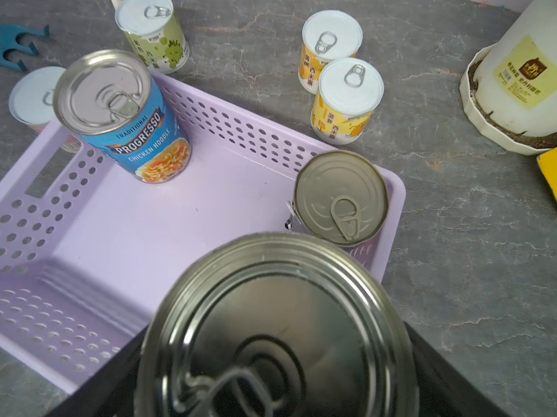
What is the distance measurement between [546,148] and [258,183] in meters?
0.376

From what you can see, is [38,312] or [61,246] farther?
[61,246]

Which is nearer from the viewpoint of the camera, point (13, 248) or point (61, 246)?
point (13, 248)

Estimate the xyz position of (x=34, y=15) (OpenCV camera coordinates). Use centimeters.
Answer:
(-39.6, -29.1, 37.5)

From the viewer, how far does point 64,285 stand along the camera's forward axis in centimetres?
26.6

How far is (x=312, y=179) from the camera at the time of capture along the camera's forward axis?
0.635ft

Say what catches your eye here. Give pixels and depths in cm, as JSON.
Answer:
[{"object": "blue-labelled can", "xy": [123, 116], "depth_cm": 20.0}, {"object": "lavender basket", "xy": [112, 233], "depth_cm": 28.4}, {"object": "silver-topped can", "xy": [340, 198], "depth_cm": 18.7}]

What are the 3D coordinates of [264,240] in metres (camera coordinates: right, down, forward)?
(-0.005, 0.011, 0.090)

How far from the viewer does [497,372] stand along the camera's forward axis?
25.8 cm

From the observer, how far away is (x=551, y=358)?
0.263 meters

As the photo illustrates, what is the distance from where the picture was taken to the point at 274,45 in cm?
36.6

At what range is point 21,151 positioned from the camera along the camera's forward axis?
0.312m

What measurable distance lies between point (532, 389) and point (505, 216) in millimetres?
169

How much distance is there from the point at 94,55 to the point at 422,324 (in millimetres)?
406

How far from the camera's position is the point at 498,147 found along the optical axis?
1.074 feet

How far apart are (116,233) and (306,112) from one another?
28.0 cm

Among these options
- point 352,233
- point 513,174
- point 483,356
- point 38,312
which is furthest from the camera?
point 513,174

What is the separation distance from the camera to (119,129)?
0.650 feet
